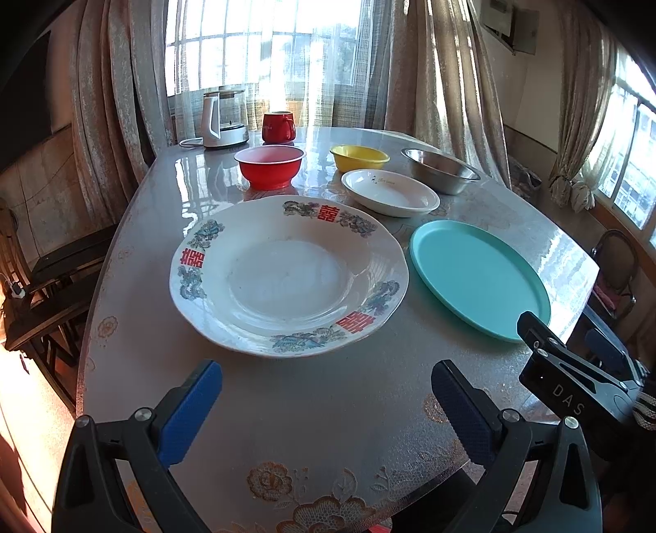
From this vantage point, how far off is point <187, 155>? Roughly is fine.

Looks like 21 in.

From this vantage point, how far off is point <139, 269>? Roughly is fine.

Looks like 9 in.

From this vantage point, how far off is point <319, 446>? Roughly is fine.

Looks like 5 in.

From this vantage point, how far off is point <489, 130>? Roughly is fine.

Looks like 43 in.

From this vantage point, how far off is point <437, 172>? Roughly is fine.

Looks like 15 in.

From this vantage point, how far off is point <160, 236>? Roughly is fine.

Looks like 11 in.

